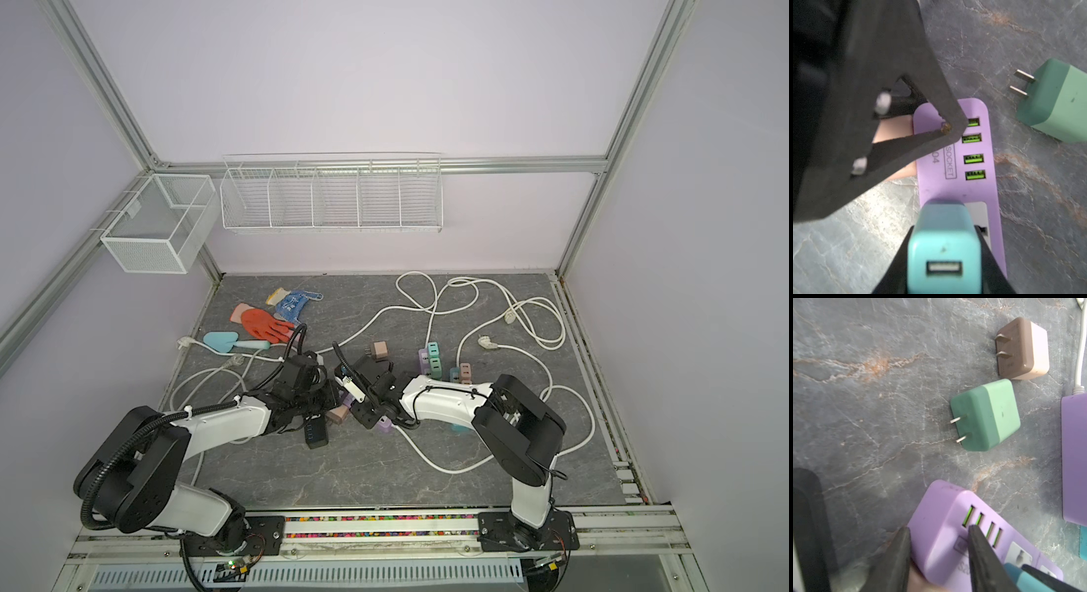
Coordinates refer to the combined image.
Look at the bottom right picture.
Query: width check, the loose green plug at pixel 984,415 vs 1 inch: is it wider
Result: Yes.
Query: Compare the depth of the brown plug at pixel 1021,348 and the loose green plug at pixel 984,415. Which is farther?
Result: The brown plug is further.
Query: How far is it from the brown plug at pixel 1021,348 over to the loose green plug at pixel 984,415?
Result: Roughly 2.9 inches in a straight line.
